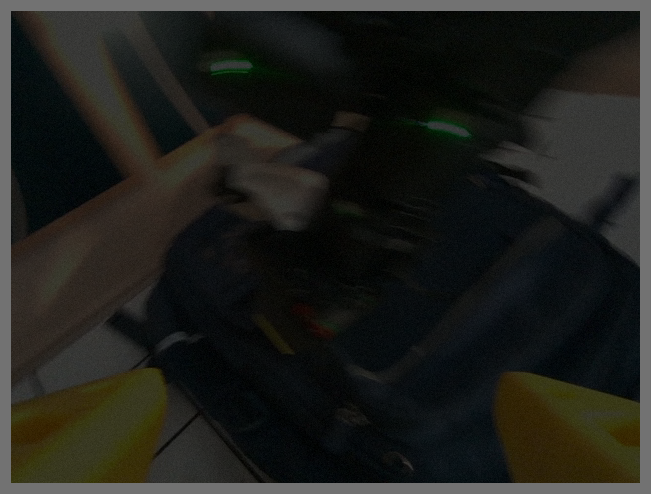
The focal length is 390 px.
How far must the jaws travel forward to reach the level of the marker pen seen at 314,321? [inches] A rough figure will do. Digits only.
3
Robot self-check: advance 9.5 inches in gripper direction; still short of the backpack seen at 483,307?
no
